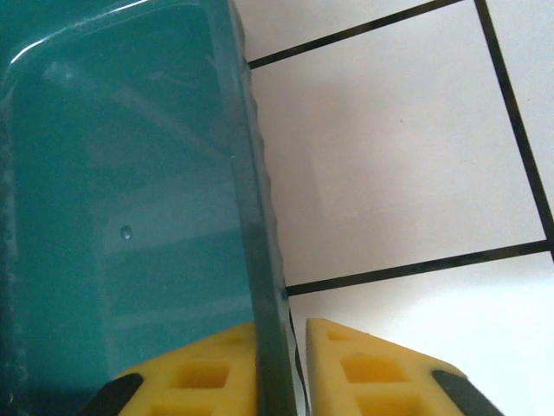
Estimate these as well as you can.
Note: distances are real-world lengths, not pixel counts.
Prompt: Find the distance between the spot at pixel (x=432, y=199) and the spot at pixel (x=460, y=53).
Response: 58 millimeters.

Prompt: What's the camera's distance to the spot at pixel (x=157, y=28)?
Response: 167 millimeters.

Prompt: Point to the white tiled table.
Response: (x=389, y=156)

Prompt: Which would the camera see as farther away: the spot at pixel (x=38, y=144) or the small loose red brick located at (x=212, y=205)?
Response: There isn't a small loose red brick in this view.

